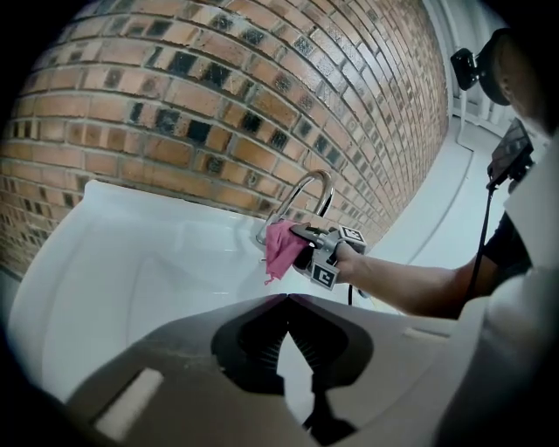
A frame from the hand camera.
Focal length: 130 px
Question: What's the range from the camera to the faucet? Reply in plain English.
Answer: 22 cm, roughly.

